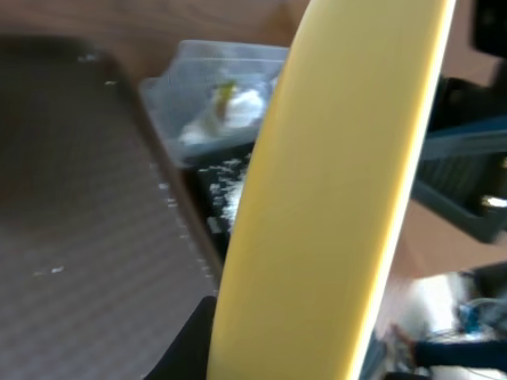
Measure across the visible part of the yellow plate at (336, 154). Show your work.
Real span ≈ 2.7 cm
Opposite edges: (251, 164), (405, 203)
Span in pixels = √((405 - 251)² + (203 - 164)²) = 159 px
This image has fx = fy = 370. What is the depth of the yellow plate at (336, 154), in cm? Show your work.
Distance = focal length · real span / span in pixels = 370 · 2.7 / 159 = 6.3 cm
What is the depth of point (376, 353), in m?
0.677
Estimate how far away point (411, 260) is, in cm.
92.9
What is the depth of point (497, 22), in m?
0.190
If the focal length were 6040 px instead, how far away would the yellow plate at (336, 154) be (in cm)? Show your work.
Distance = focal length · real span / span in pixels = 6040 · 2.7 / 159 = 102.6 cm
